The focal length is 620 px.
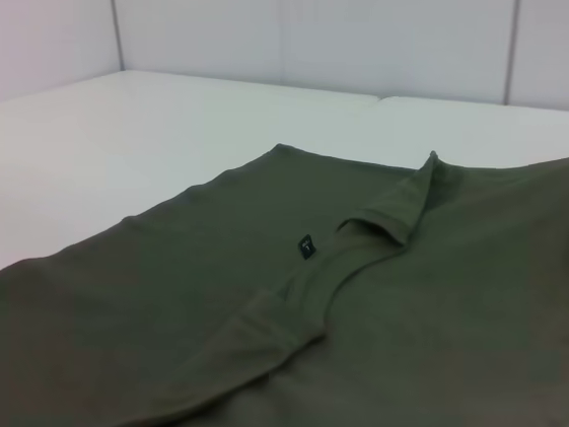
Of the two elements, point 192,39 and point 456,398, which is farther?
point 192,39

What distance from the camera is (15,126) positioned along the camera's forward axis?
3.002 ft

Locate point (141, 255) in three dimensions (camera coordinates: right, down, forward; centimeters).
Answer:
(-11.9, 3.5, 51.2)

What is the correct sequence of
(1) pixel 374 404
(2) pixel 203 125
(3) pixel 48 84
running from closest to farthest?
(1) pixel 374 404
(2) pixel 203 125
(3) pixel 48 84

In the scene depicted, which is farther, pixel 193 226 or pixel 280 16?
pixel 280 16

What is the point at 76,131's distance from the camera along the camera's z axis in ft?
2.880

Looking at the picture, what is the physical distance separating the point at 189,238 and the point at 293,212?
0.341ft

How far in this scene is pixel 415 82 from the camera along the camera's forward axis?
95.4 cm

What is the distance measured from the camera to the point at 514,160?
2.245 feet

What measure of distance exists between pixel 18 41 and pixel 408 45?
65.1 centimetres

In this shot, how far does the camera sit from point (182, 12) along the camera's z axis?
1.144 metres

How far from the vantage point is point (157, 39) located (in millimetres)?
1199

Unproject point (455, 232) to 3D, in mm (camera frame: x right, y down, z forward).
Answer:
(135, 15, 497)

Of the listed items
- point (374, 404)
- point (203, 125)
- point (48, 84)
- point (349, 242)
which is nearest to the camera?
point (374, 404)

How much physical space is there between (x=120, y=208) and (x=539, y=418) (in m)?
0.424

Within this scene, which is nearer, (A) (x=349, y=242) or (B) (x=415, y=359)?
(B) (x=415, y=359)

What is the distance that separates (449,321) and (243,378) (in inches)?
5.48

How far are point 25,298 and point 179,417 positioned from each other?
0.617ft

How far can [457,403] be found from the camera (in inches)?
13.25

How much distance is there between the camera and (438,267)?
18.01 inches

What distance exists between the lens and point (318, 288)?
0.439 meters

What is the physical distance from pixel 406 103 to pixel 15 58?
0.661 metres

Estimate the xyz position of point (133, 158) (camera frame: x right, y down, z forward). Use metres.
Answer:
(-0.186, -0.068, 0.755)
